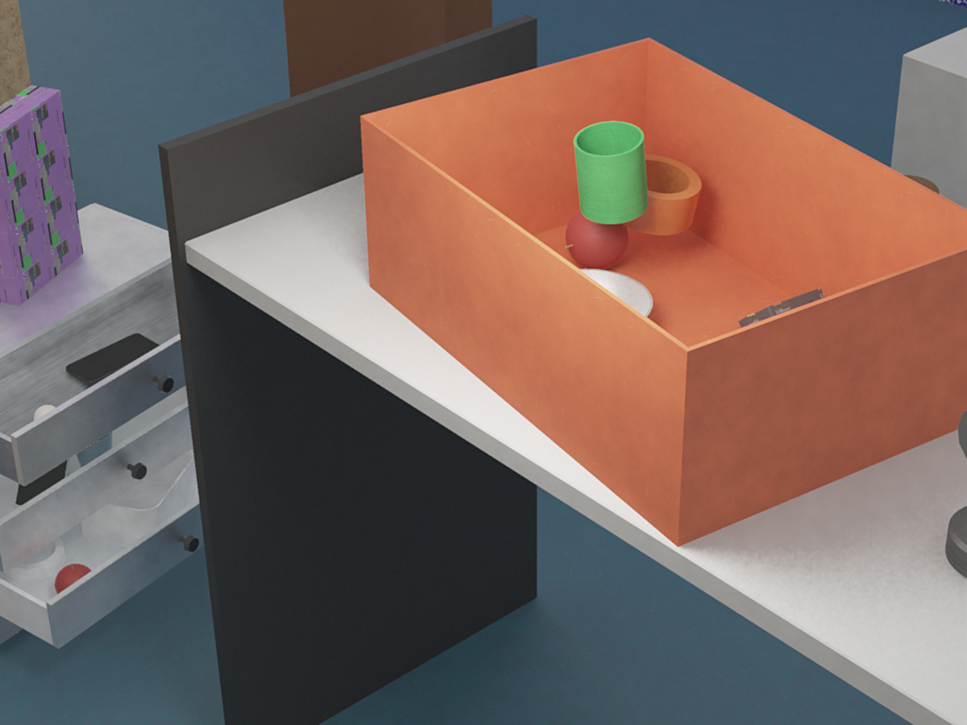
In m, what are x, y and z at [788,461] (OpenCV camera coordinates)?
(0.296, 0.096, 1.866)

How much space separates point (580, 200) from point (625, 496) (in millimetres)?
420

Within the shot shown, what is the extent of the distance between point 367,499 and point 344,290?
0.59 m

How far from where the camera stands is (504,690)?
2.97 metres

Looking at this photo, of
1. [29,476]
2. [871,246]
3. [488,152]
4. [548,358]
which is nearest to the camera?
[548,358]

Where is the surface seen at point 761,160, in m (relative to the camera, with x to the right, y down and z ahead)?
(0.318, -0.231, 2.199)

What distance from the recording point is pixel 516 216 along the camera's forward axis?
91.88 inches

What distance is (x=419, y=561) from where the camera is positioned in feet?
9.58

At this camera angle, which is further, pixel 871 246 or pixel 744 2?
pixel 744 2

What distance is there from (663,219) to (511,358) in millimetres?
315

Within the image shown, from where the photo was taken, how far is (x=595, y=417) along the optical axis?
1895 millimetres

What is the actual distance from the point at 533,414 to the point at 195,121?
9.589 feet

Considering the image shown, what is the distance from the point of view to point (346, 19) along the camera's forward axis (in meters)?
3.77

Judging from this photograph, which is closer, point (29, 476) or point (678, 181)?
point (678, 181)

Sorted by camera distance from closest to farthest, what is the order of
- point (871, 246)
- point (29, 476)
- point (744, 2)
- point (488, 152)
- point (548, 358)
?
point (548, 358)
point (871, 246)
point (488, 152)
point (29, 476)
point (744, 2)

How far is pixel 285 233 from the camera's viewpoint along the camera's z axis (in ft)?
7.81

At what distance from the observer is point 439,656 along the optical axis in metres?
3.04

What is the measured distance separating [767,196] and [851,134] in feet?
8.24

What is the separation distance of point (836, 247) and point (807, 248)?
0.174 ft

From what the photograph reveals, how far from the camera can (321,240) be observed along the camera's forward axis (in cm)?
236.4

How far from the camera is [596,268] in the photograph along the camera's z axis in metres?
2.27

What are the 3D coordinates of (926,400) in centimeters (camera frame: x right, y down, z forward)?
(44.8, 3.9, 194.3)
